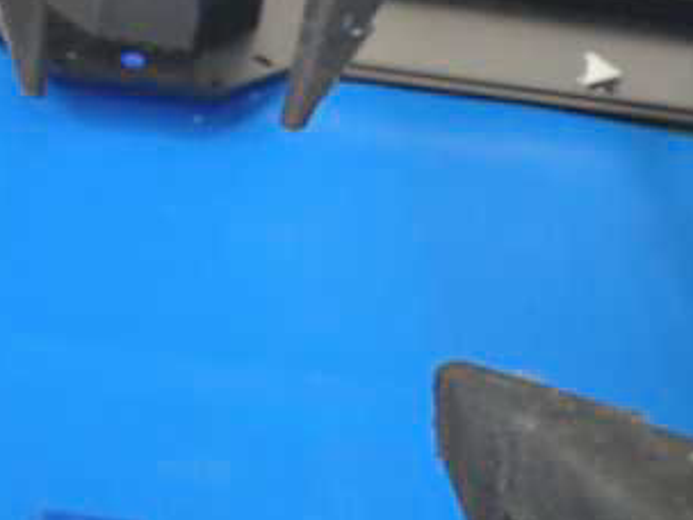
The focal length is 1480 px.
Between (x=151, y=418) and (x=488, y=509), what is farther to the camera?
(x=151, y=418)

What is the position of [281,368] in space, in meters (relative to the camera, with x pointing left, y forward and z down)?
(0.026, 0.595, 0.043)

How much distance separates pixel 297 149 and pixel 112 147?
9.2 centimetres

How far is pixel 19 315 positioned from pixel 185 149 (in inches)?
6.09

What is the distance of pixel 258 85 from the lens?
753 millimetres

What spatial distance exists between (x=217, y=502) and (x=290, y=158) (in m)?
0.239

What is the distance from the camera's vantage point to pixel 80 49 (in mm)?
738

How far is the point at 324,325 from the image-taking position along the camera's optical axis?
62.3 cm

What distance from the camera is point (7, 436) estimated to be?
20.89 inches

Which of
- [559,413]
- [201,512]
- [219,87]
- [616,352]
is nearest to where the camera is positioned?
[559,413]

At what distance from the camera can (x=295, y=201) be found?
2.276 feet

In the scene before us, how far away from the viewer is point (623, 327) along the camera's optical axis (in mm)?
667

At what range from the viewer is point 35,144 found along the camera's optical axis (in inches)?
27.04

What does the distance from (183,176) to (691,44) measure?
364 mm

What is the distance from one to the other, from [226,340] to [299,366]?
3.1 cm

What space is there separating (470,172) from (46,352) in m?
0.260

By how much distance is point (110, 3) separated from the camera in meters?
0.742

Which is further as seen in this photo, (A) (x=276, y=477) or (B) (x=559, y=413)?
(A) (x=276, y=477)

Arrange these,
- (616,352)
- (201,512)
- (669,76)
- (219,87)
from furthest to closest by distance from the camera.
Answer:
(669,76) > (219,87) > (616,352) > (201,512)

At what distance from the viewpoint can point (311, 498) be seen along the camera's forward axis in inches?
21.22

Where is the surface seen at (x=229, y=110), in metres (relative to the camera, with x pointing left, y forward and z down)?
(0.059, 0.746, -0.075)

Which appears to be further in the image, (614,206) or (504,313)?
(614,206)

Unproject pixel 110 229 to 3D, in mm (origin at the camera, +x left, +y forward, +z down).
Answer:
(103, 646, -14)
